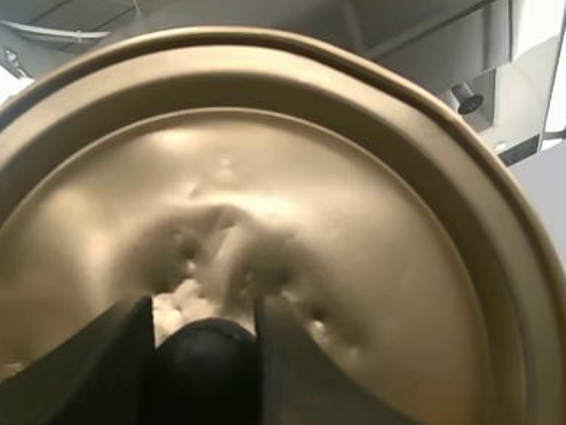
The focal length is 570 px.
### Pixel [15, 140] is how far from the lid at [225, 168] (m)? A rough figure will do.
about 0.05 m

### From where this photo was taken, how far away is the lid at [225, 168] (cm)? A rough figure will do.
about 15 cm

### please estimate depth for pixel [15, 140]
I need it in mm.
about 138 mm

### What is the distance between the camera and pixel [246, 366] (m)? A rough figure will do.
about 0.12 m

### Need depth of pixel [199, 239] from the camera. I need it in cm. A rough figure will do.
about 14 cm

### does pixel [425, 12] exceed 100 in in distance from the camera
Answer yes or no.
no

